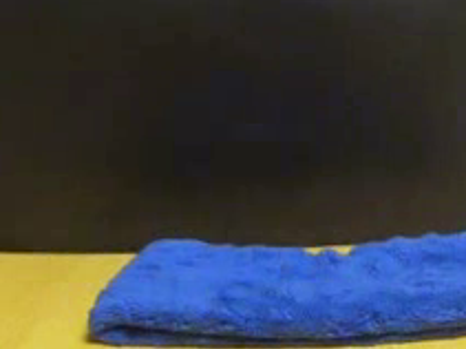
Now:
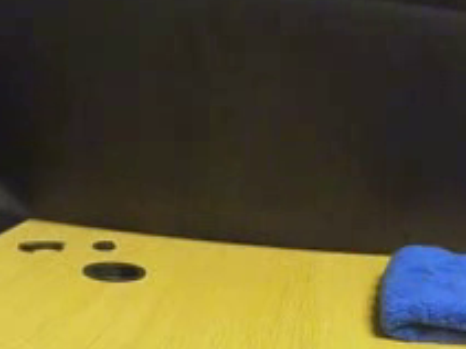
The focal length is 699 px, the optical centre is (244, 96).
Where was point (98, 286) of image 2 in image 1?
out of view
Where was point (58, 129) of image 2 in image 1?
out of view
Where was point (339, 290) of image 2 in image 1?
[75, 293]
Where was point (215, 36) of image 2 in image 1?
out of view
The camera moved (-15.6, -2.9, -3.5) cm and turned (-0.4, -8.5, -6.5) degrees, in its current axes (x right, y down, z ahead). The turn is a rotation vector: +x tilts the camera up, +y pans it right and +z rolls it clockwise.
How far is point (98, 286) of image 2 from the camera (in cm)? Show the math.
In image 1: out of view, so can't triangulate
Estimated depth: about 55.2 cm
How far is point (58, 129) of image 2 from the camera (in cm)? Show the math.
In image 1: out of view, so can't triangulate
Estimated depth: about 65.6 cm
